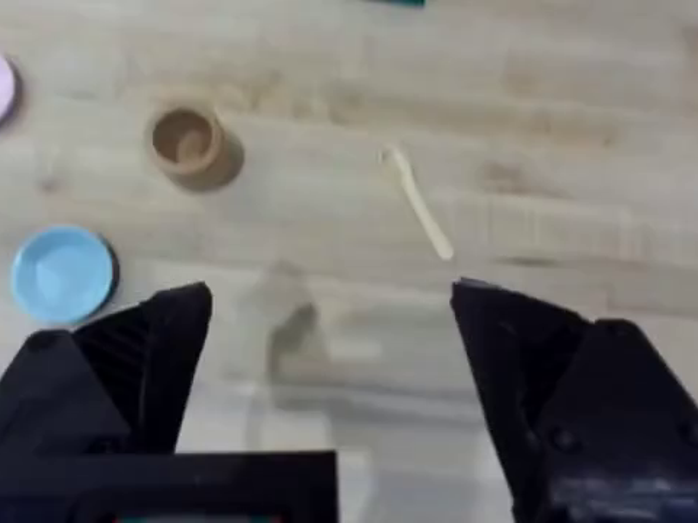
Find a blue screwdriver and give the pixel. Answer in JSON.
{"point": null}
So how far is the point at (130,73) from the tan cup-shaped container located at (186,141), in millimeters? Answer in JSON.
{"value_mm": 88}
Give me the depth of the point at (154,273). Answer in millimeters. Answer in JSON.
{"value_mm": 429}
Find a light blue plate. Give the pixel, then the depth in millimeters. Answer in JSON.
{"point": [63, 272], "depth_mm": 419}
